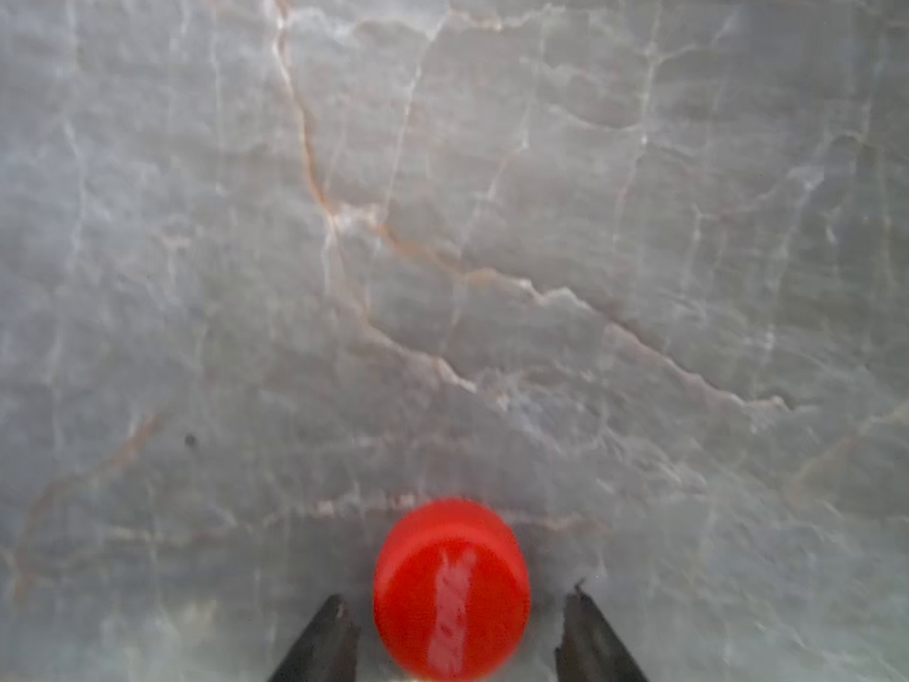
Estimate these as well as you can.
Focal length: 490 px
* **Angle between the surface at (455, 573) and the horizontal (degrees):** 4°
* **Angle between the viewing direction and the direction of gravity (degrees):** 4°
